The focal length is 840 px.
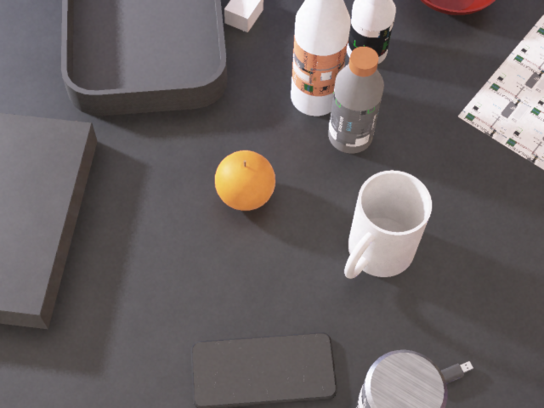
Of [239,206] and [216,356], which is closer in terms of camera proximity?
[216,356]

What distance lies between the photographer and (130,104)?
100.7 cm

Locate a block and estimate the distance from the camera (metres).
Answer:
(243, 13), 1.069 metres

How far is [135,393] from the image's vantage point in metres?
0.857

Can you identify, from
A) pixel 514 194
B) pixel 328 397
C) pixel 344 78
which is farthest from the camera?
pixel 514 194

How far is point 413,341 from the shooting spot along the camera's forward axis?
0.889m

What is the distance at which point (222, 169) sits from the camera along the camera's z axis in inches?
36.42

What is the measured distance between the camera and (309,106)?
1.011 m

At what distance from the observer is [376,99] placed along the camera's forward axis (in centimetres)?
91.6

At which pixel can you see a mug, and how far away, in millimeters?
(391,212), 942 millimeters

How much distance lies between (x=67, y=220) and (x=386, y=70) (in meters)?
0.435

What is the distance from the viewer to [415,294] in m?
0.915

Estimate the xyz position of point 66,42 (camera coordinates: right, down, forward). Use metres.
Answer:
(-0.248, -0.195, 1.020)

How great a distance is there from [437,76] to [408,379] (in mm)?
446

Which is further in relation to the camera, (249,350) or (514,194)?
(514,194)

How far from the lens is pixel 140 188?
973 millimetres

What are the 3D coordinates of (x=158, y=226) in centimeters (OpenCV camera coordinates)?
(-12.8, 2.5, 94.9)

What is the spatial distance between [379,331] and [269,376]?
0.420 ft

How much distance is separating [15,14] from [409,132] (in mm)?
529
